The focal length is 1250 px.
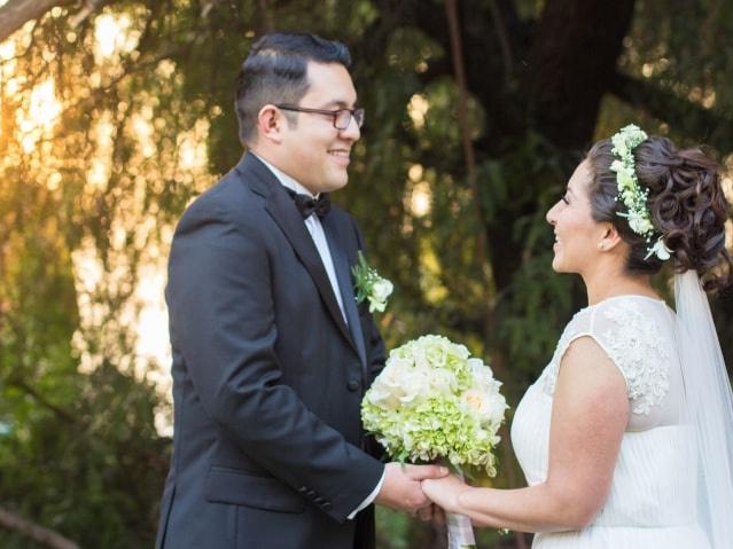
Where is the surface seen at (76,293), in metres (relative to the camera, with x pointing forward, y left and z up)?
(5.15, 1.20, -0.08)

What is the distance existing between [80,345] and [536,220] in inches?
77.1

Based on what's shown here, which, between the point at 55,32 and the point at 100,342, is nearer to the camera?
the point at 55,32

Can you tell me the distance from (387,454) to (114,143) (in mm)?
2251

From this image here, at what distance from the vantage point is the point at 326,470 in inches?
104

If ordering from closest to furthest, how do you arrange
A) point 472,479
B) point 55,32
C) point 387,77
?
point 472,479
point 55,32
point 387,77

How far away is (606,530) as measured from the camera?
264 cm

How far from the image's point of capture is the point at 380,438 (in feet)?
9.12

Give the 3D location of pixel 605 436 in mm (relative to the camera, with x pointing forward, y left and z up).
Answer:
(2492, -476, -323)

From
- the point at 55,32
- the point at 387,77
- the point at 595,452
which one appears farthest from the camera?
the point at 387,77

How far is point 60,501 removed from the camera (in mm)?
5520

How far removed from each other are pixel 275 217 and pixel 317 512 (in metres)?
0.66

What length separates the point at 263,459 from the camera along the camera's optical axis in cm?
263

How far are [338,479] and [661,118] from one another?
2.83 metres

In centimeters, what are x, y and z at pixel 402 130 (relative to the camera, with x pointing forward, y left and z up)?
(494, -14, 57)

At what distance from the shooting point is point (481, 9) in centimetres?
513

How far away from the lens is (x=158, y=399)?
16.6 feet

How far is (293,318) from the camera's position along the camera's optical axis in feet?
8.91

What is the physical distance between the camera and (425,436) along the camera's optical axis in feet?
8.89

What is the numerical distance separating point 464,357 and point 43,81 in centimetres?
198

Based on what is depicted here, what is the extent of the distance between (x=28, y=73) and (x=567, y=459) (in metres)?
2.33

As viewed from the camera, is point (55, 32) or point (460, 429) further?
point (55, 32)
